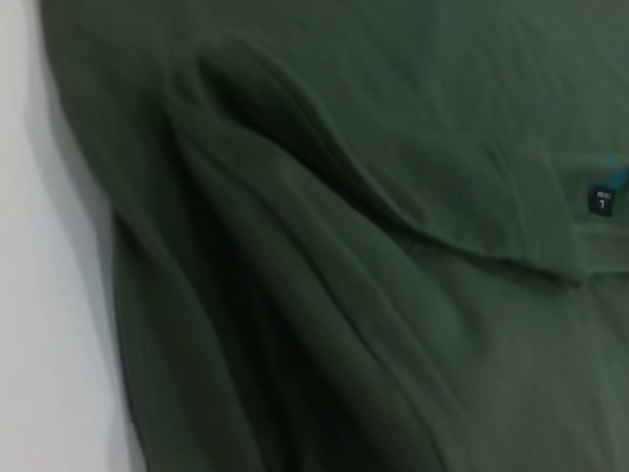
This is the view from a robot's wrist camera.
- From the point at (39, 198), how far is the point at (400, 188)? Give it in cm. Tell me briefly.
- Going straight from the point at (39, 198) to the point at (400, 188) covers 13.4 cm.
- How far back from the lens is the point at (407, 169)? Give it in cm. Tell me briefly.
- From where the picture was taken, the point at (407, 169) is about 29.9 cm away.
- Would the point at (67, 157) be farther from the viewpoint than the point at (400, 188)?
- No
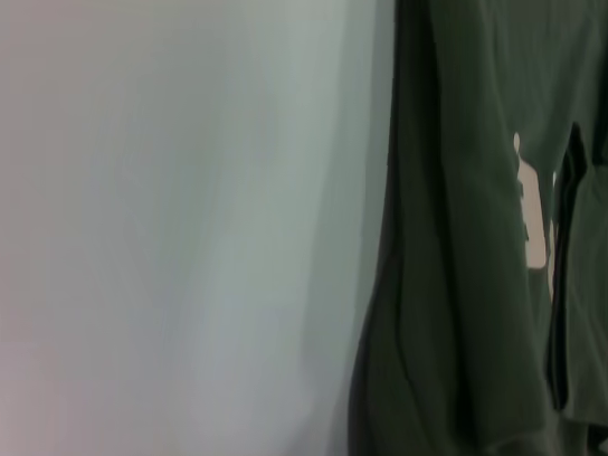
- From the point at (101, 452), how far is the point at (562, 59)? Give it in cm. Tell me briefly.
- Going straight from the point at (101, 452) to the point at (562, 59) covers 38.8 cm.
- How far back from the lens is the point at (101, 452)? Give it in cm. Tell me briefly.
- From where the picture was taken, the point at (101, 452) is about 10.1 cm away.
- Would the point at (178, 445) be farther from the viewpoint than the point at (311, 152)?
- No
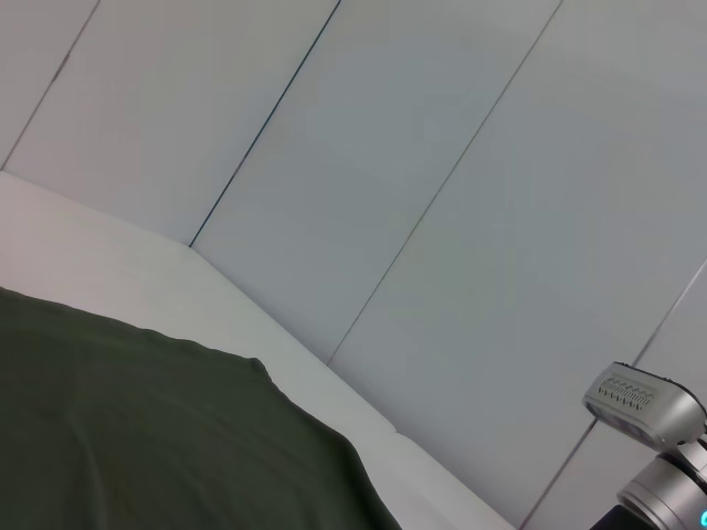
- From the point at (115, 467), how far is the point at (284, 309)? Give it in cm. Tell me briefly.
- Going straight from the point at (115, 467) to the point at (284, 309) covers 73.7 cm.
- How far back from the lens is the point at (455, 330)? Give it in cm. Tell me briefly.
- From where the picture was taken, the point at (455, 330) is about 102.2 cm away.
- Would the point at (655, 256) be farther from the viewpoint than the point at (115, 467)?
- Yes
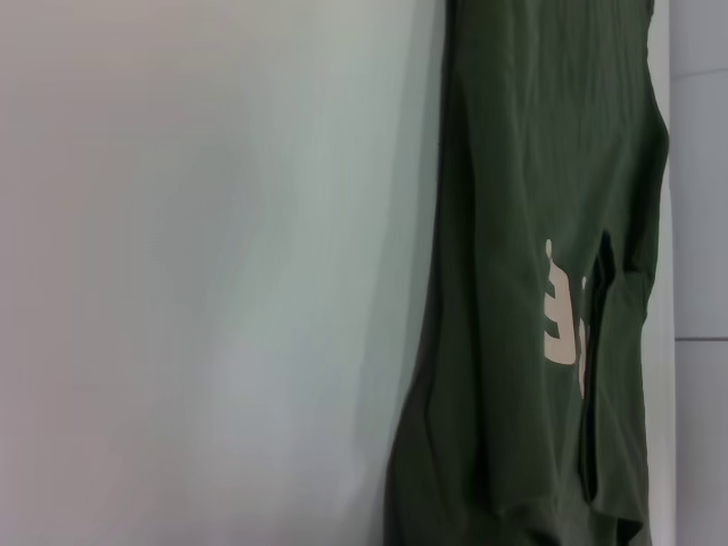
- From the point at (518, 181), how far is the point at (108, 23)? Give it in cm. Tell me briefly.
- Going straight from the point at (518, 181) to the point at (108, 23) covers 13.7 cm.
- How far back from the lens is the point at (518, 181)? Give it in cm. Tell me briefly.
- From where the picture was taken, the point at (518, 181) is about 21.6 cm away.
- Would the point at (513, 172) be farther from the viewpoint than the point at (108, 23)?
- Yes
